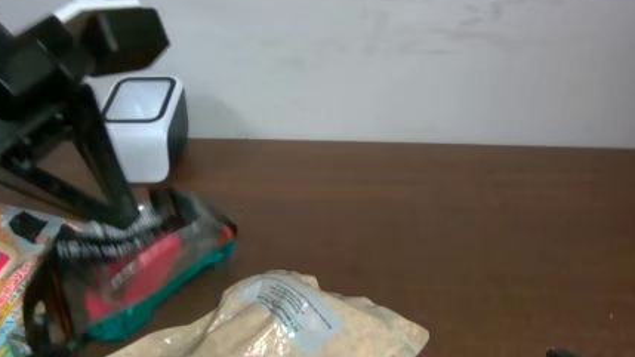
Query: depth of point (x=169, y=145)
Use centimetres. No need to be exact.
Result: around 52 cm
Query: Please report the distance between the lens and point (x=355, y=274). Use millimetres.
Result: around 390 mm
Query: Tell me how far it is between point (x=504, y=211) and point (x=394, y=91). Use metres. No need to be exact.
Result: around 0.20 m
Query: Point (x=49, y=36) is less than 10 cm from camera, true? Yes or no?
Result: no
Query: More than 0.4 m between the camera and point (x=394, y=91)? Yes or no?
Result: yes
